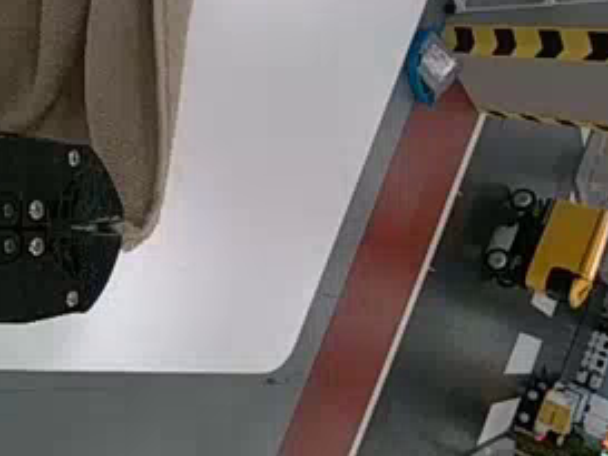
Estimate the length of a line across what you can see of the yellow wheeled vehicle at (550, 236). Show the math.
Physical size ≈ 72.3 cm
Edges: (533, 289), (562, 200)
Size in pixels = √((562 − 533)² + (289 − 200)²) = 94 px
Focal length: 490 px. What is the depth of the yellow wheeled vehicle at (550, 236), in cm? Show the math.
Distance = focal length × physical size ÷ size in pixels = 490 × 72.3 ÷ 94 = 376.9 cm
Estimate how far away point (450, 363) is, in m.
4.073
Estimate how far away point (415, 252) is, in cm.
283.9
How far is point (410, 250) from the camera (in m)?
2.788
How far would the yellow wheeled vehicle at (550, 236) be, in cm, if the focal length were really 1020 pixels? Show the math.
Distance = focal length × physical size ÷ size in pixels = 1020 × 72.3 ÷ 94 = 784.5 cm
